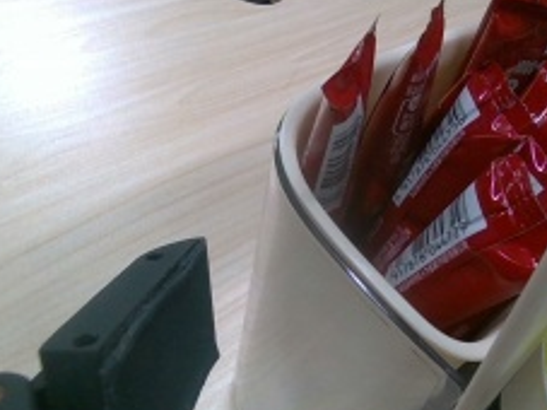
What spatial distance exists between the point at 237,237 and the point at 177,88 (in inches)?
4.70

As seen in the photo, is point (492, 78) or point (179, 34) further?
point (179, 34)

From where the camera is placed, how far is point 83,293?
23.7 cm

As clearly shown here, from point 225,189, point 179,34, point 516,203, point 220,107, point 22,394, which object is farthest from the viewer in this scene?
point 179,34

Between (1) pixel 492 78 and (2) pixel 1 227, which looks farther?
(2) pixel 1 227

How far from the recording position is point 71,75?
12.91 inches

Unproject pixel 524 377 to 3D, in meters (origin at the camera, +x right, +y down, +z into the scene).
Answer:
(0.060, 0.042, 0.117)

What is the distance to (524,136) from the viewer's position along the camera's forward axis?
0.108m

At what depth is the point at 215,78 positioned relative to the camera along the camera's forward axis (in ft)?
1.155

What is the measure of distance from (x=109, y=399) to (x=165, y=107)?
27.4 centimetres

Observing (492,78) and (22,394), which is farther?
(492,78)

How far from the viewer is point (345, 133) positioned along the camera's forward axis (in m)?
0.107

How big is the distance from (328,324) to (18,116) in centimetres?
24.3

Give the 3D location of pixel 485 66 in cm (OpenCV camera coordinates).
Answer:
(5.1, -3.4, 12.2)

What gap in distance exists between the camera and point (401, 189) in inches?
5.36

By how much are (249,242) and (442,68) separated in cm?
13.9

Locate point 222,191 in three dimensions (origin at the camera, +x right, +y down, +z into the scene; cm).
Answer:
(-2.6, -0.7, 28.8)

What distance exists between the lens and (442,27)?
123mm

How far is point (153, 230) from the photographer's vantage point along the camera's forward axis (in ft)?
0.867

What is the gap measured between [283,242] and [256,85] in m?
0.250

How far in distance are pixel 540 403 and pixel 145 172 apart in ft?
0.745

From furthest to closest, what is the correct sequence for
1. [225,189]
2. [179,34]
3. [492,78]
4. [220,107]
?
[179,34], [220,107], [225,189], [492,78]

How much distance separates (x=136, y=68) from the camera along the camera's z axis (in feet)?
1.125
